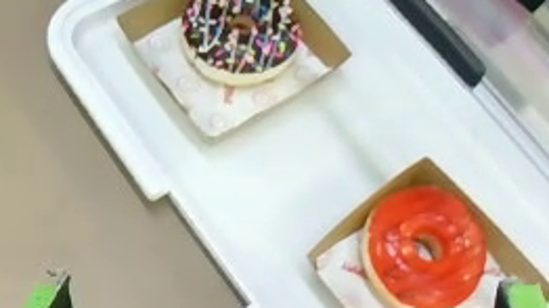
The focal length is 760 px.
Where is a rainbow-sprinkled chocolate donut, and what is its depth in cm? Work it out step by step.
Location: (242, 32)
Endpoints: (183, 31), (300, 31)
Span in the image = 300 - 183 = 117 px
Actual span ≈ 9.3 cm
Distance from the camera = focal length · actual span / span in the image = 760 · 9.3 / 117 = 60.4 cm
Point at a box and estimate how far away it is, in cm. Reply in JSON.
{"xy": [424, 174], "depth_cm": 55.7}
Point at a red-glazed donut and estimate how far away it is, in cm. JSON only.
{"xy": [424, 252], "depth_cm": 52.4}
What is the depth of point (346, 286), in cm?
52.2
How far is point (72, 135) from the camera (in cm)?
55.9
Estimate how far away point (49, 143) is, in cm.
55.1
